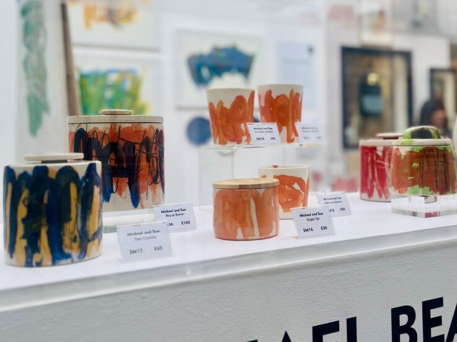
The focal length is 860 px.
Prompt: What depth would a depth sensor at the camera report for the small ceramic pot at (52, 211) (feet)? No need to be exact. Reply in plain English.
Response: Measured from the camera, the small ceramic pot at (52, 211) is 4ft away.

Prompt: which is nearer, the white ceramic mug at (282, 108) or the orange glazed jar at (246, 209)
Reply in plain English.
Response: In this photo, of the white ceramic mug at (282, 108) and the orange glazed jar at (246, 209), the one closer to the camera is the orange glazed jar.

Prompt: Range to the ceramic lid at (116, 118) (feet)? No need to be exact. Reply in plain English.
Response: Relative to the camera, the ceramic lid at (116, 118) sits at a depth of 4ft.

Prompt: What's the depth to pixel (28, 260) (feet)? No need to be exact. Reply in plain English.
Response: Measured from the camera, pixel (28, 260) is 4ft away.

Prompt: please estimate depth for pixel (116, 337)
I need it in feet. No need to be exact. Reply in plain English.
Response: Along the camera's viewing axis, pixel (116, 337) is 4ft out.

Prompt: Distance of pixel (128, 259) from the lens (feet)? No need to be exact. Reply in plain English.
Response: Seen from the camera, pixel (128, 259) lies at a depth of 4ft.

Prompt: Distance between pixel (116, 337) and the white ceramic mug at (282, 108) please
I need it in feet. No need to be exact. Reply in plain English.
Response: The straight-line distance between pixel (116, 337) and the white ceramic mug at (282, 108) is 2ft.

